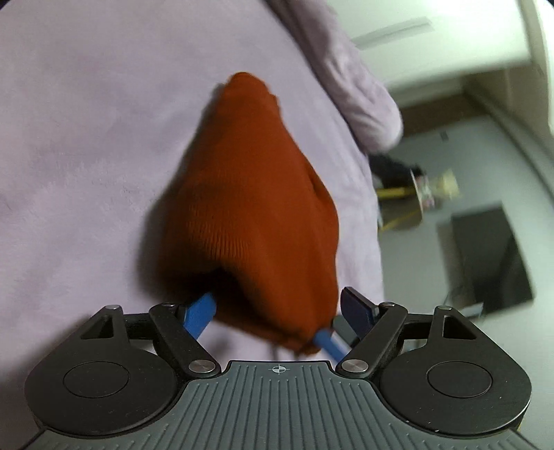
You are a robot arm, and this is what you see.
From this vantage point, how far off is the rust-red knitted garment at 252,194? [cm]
15.7 cm
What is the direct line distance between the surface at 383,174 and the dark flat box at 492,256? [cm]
128.7 cm
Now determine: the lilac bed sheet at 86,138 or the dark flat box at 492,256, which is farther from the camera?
the dark flat box
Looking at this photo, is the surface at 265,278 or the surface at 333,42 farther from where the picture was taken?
the surface at 333,42
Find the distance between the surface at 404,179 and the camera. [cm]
218.1 cm
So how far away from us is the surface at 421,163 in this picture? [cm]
252.9 cm
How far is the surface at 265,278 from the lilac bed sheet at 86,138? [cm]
14.2 cm
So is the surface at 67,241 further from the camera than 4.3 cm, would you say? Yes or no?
yes
